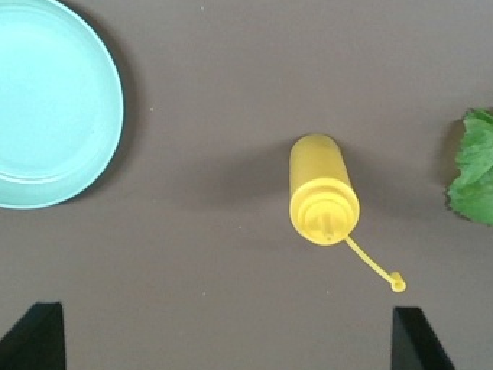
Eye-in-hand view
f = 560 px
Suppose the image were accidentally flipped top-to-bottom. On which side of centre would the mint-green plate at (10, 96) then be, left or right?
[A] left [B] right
[A] left
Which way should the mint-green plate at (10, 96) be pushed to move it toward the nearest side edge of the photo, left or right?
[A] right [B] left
[B] left
